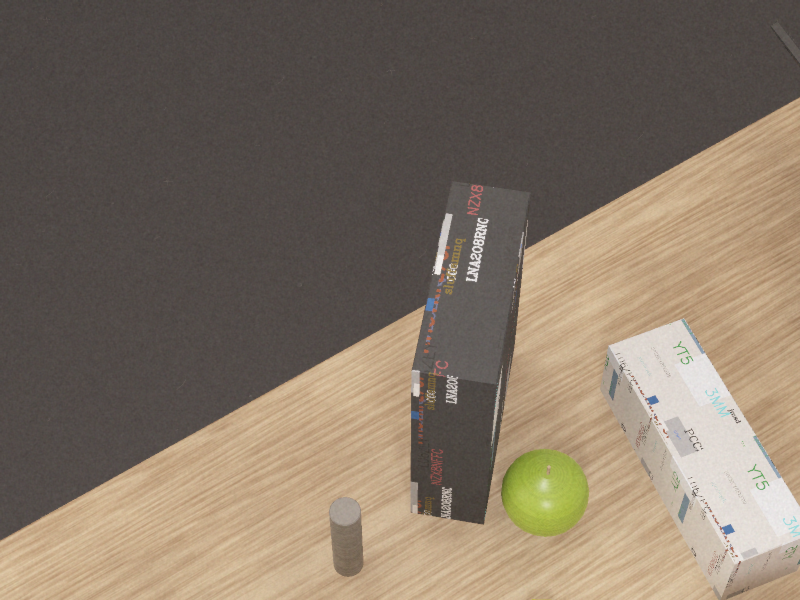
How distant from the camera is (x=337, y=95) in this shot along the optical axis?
7.910 feet

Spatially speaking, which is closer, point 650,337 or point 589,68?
point 650,337

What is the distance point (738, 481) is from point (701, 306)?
21.4 centimetres

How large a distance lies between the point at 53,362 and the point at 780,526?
4.043 feet

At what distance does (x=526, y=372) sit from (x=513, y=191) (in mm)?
213

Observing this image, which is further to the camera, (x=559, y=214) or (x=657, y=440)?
(x=559, y=214)

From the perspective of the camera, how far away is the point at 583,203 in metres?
2.294

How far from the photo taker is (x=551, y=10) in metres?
2.510

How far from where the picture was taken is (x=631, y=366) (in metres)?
1.241

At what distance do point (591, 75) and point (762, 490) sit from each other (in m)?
1.342

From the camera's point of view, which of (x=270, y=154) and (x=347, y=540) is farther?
(x=270, y=154)

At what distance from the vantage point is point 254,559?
1.224 metres

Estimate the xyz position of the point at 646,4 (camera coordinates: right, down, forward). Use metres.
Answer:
(0.388, -0.465, 2.517)

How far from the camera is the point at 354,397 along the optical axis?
1.305 metres

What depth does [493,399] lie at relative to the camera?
1083 mm

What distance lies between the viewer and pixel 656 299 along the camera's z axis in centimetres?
135.9

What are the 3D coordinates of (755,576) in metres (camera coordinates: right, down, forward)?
(0.264, 0.205, 1.188)
